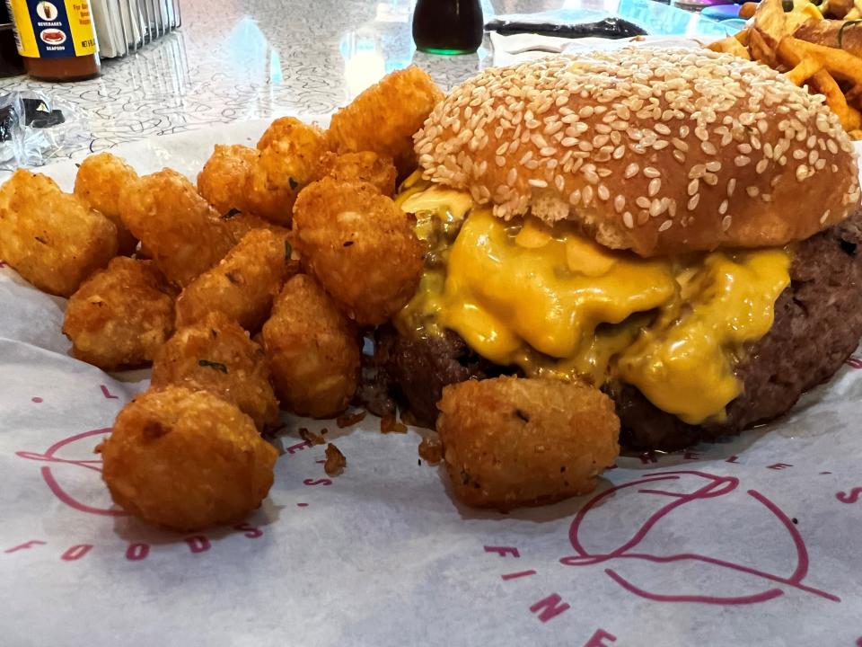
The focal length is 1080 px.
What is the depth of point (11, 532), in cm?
17.9
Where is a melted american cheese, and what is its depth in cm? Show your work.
Position in the image: (593, 304)
Edges: (428, 269), (757, 339)
Span in the image = sqrt((757 - 428)**2 + (339 - 269)**2) = 336 px
Real span ~ 6.9 cm
Distance from the camera = focal length * real span / span in the image = 1080 * 6.9 / 336 = 22.2 cm
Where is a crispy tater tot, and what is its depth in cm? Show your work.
Position in the image: (525, 440)
Edges: (443, 442), (617, 437)
Span in the image = sqrt((617 - 443)**2 + (442 - 437)**2) = 174 px
Real span ~ 3.3 cm
Distance from the camera = focal length * real span / span in the image = 1080 * 3.3 / 174 = 20.5 cm
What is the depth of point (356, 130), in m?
0.263
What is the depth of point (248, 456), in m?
0.195
